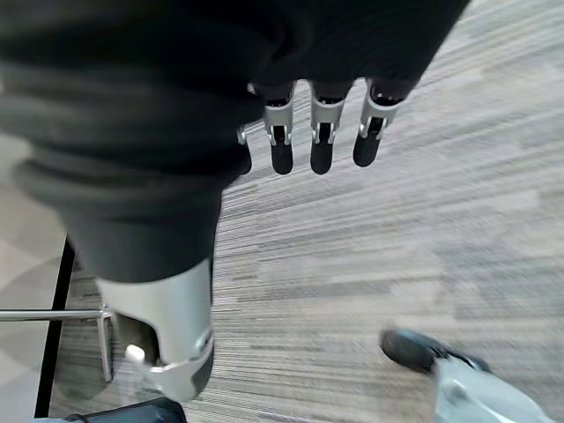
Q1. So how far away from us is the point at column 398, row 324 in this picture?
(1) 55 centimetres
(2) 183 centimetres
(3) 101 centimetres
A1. 1

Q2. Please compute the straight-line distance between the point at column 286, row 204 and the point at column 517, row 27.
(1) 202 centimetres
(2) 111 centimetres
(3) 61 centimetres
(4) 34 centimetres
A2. 3

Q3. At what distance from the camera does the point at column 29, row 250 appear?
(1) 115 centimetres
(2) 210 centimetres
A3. 1

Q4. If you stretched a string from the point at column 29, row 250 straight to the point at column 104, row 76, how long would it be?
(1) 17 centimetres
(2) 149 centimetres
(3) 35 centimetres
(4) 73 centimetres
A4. 2

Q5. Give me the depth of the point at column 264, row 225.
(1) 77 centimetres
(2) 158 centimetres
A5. 1

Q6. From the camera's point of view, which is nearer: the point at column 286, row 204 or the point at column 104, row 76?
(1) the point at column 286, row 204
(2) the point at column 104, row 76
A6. 2

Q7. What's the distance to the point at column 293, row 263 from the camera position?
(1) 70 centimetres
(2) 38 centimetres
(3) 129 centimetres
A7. 1

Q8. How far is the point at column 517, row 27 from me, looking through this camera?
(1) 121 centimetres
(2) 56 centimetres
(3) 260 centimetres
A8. 2

